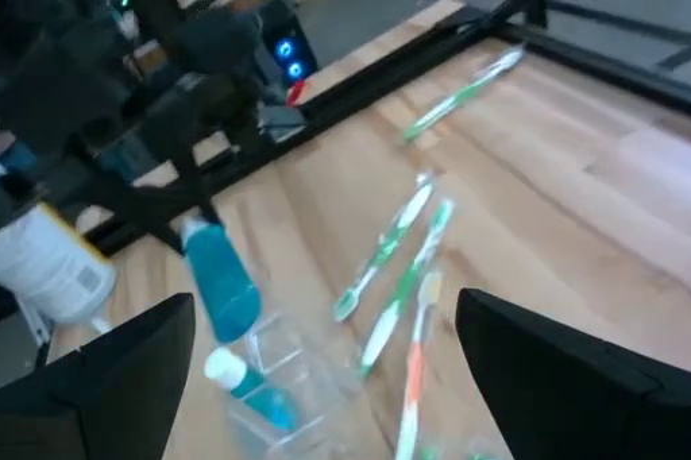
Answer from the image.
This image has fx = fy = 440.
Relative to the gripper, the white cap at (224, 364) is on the left.
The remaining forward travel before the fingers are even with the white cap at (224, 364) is 15.9 cm.
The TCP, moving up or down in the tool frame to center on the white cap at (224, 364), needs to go 13.2 cm down.
